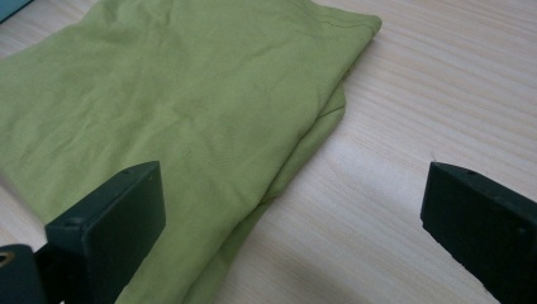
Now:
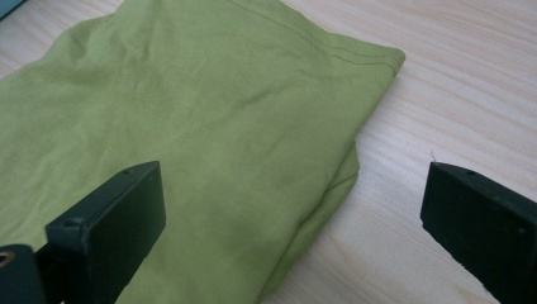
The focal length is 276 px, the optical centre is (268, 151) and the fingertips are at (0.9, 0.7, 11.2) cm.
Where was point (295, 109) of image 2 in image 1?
[293, 57]
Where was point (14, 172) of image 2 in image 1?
[63, 104]
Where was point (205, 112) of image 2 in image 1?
[219, 64]
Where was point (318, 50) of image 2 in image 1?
[311, 17]
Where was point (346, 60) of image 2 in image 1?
[334, 24]
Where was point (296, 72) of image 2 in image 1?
[294, 32]
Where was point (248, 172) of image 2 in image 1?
[256, 103]
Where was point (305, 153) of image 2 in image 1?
[302, 87]
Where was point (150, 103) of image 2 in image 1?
[172, 58]
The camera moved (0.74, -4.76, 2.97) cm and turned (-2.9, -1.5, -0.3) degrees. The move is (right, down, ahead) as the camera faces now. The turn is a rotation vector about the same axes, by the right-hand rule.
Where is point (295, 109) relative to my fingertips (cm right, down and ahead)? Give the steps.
Match in image 1: (293, 57)
Lens distortion: small
Without the rotation = (293, 57) rotated by (2.9, 1.5, 0.3) degrees = (301, 41)
Shift in y = 41 - 109 = -68 px
Pixels from centre = 41 - 151 = -110 px
Depth = (focal length · move down - pixels from centre · move ahead) / shift = (276 · (-4.76) - (-110) · 2.97) / (-68) = (-1313.76 - (-326.7)) / (-68) = -987.06 / (-68) = 14.5 cm
Right of the camera = (x - centre x) · depth / focal length = (295 - 268) · 14.5 / 276 = 1.4 cm
Down from the camera = (y - centre y) · depth / focal length = (109 - 151) · 14.5 / 276 = -2.2 cm
From the fingertips = (right, down, depth) - fingertips = (1.4, -2.2, 14.5) - (0.9, 0.7, 11.2) = (0.5, -2.9, 3.3) cm
Is that point where the fingertips would close? no
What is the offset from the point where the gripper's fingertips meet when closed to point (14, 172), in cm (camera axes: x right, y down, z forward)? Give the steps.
Match in image 1: (63, 104)
Lens distortion: small
Without the rotation = (63, 104) rotated by (2.9, 1.5, 0.3) degrees = (72, 89)
Shift in y = 89 - 172 = -83 px
Pixels from centre = 89 - 151 = -62 px
Depth = (focal length · move down - pixels from centre · move ahead) / shift = (276 · (-4.76) - (-62) · 2.97) / (-83) = (-1313.76 - (-184.14)) / (-83) = -1129.62 / (-83) = 13.6 cm
Right of the camera = (x - centre x) · depth / focal length = (14 - 268) · 13.6 / 276 = -12.5 cm
Down from the camera = (y - centre y) · depth / focal length = (172 - 151) · 13.6 / 276 = 1.0 cm
From the fingertips = (right, down, depth) - fingertips = (-12.5, 1.0, 13.6) - (0.9, 0.7, 11.2) = (-13.4, 0.3, 2.4) cm
Is that point where the fingertips would close? no
